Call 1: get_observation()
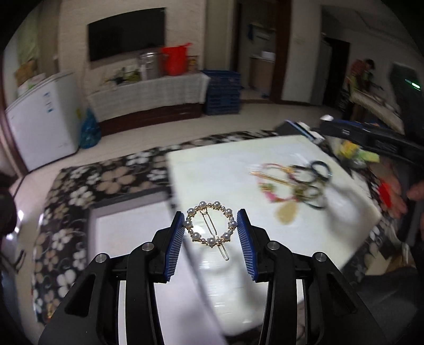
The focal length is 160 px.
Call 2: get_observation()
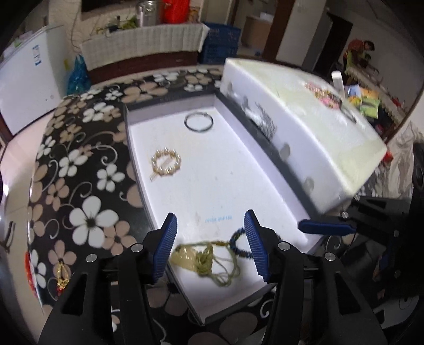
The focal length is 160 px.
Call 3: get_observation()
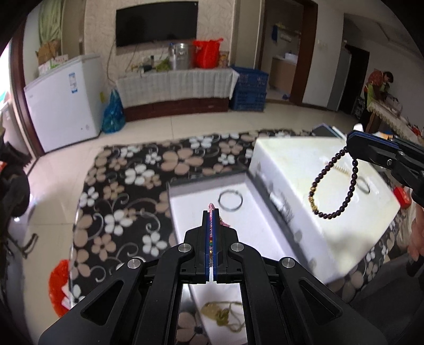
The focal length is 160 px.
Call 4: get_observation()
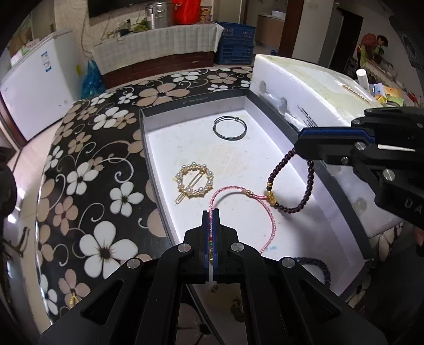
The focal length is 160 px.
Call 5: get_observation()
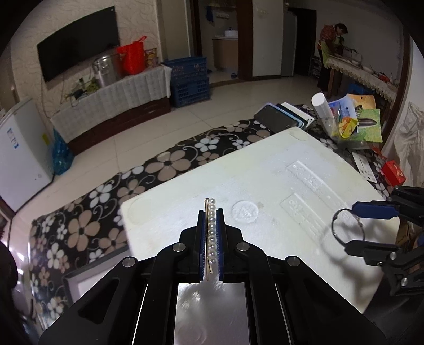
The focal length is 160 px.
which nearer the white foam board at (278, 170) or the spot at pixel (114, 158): The white foam board at (278, 170)
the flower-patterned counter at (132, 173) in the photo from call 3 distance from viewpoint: 0.365m
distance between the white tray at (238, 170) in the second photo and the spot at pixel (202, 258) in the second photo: 0.127m
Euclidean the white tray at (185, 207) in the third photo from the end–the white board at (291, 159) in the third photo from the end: 0.219m
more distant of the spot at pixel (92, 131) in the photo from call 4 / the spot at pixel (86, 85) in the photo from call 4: The spot at pixel (86, 85) in the photo from call 4
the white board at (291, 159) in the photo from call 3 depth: 0.277m
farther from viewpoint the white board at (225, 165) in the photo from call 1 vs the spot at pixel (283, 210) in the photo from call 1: The white board at (225, 165) in the photo from call 1
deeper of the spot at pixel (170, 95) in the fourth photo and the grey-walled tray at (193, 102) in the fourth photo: The spot at pixel (170, 95) in the fourth photo
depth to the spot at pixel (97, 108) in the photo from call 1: 1.214m
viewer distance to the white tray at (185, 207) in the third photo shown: 0.303m
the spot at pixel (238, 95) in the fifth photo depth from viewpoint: 1.834m
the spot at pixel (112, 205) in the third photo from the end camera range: 0.291m
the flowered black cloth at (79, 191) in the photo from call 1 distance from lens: 0.328m
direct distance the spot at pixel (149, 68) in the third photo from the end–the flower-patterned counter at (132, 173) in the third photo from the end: 1.570m
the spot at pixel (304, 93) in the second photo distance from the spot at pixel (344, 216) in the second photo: 0.207m
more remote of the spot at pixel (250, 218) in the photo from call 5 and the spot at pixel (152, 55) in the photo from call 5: The spot at pixel (152, 55) in the photo from call 5
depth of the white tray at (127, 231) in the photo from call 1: 0.266m
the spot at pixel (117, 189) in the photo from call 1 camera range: 0.345m
